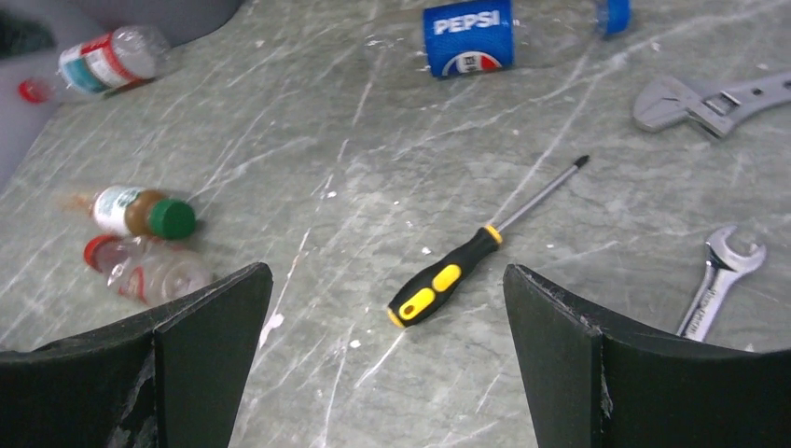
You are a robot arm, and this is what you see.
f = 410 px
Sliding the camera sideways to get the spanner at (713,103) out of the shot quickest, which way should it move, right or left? left
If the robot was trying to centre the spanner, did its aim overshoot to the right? no
